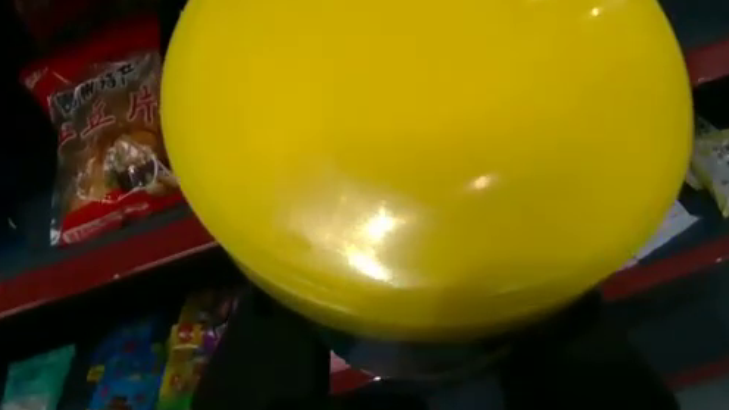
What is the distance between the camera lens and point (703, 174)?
85.9 centimetres

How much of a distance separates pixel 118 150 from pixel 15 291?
19.6 cm

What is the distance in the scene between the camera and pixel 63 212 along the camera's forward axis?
1.810 feet

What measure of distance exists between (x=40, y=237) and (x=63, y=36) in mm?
264

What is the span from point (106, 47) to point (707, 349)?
1.272m

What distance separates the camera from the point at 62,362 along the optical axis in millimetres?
927

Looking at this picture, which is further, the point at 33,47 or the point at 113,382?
the point at 113,382

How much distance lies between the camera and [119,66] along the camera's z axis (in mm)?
575

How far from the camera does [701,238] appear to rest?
809 millimetres

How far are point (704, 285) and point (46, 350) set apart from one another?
144.2 cm

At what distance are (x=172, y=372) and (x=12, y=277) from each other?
1.240ft

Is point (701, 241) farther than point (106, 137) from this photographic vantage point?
Yes

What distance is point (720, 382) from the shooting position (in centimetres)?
110.6

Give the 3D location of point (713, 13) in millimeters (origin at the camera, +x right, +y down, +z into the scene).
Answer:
(396, -217, 532)

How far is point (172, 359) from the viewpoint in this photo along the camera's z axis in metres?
0.865

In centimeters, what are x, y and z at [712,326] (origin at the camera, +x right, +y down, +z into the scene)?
(78.0, 27.3, 107.6)

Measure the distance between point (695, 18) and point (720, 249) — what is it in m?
0.455

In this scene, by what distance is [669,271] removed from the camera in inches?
31.70

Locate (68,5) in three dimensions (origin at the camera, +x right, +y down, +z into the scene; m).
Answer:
(-0.385, -0.260, 0.619)

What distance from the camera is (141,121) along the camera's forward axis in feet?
1.783
